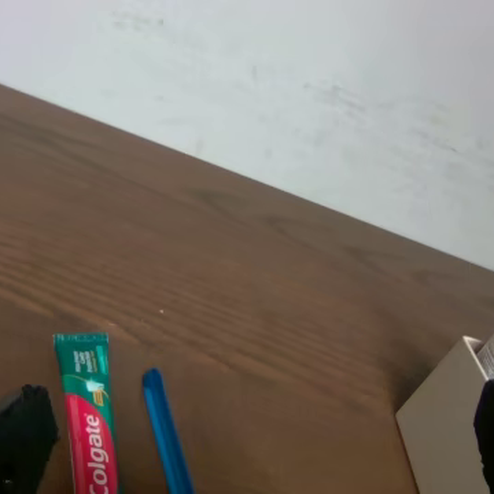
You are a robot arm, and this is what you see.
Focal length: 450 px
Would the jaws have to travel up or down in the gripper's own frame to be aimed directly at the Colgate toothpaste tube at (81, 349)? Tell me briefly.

It's down.

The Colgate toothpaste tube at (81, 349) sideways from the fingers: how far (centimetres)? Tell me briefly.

About 11.0 cm to the left.

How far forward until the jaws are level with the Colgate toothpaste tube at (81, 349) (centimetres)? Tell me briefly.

15.5 cm along the approach axis.

